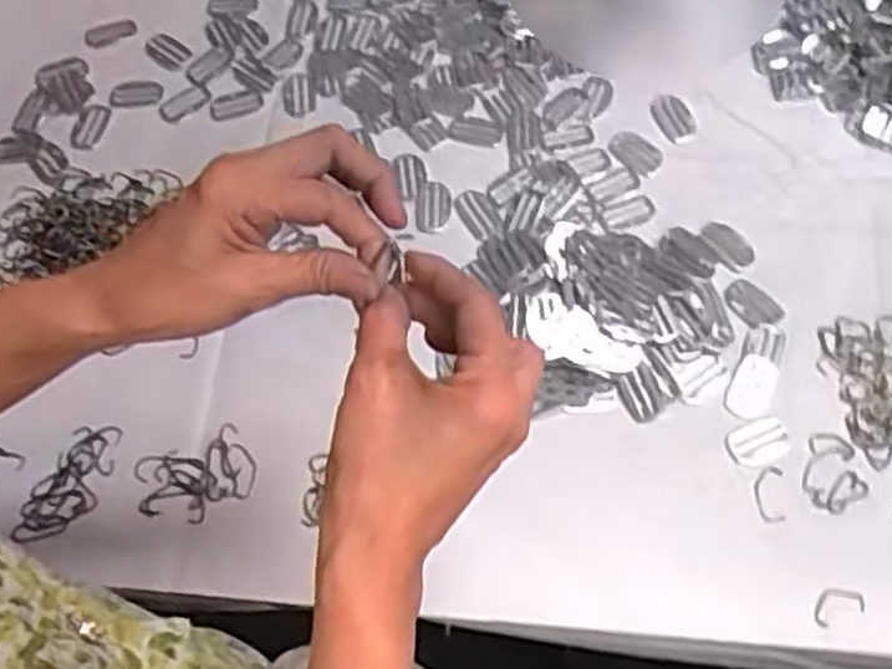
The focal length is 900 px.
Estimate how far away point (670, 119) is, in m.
0.79
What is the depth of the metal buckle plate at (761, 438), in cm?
65.9
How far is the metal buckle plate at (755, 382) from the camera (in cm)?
68.4
